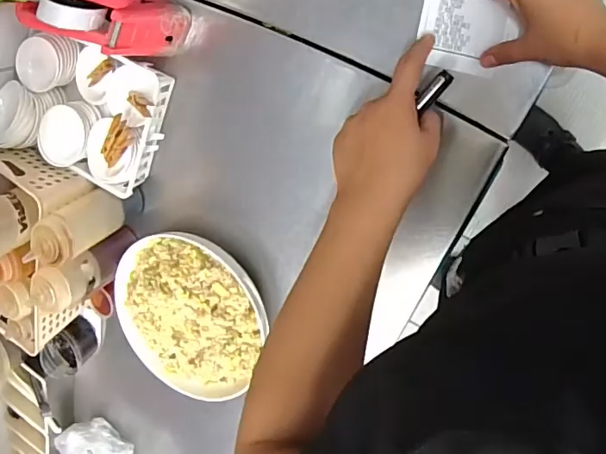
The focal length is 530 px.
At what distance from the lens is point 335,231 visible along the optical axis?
0.423m

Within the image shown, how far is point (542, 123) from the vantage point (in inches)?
45.44

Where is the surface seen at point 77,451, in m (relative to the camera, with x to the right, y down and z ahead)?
(-0.432, 0.385, 0.850)

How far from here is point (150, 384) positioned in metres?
1.116

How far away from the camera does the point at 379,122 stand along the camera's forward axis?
43.3 cm

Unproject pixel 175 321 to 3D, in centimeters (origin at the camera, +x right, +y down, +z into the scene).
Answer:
(-16.3, 11.3, 64.9)

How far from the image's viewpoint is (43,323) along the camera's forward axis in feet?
2.179

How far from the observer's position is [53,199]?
585 millimetres

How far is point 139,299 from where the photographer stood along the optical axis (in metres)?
0.649

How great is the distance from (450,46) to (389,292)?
249mm

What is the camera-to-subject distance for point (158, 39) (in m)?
0.543

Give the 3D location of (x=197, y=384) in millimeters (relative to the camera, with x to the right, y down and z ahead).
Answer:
(-152, 212, 707)

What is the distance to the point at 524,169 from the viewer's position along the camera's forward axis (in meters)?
1.160
